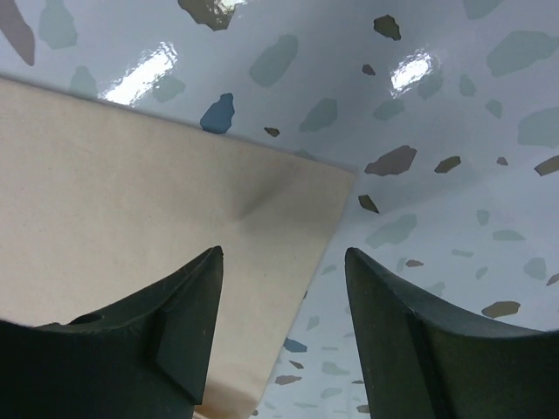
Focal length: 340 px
Q1. Estimate how far from the lens point (x=408, y=276) is. Answer in inches.
A1. 7.1 inches.

Q2. What's the distance from my viewpoint to point (x=65, y=105) in inches?
A2. 5.5 inches.

Q3. How far off is point (x=31, y=295) from whoever took this picture in inches?
A3. 8.5 inches.

Q4. What's the z-distance of point (x=351, y=225) from the camera in inches?
A4. 6.4 inches.

